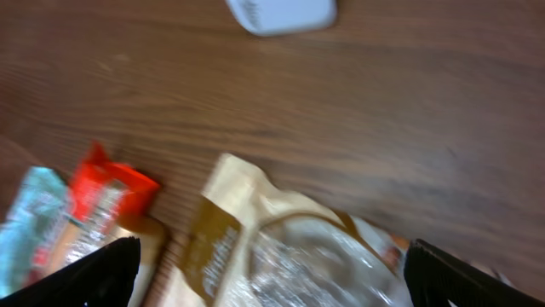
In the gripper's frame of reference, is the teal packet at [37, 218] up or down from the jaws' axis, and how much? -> down 4.5 inches
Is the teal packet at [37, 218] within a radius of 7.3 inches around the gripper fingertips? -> no
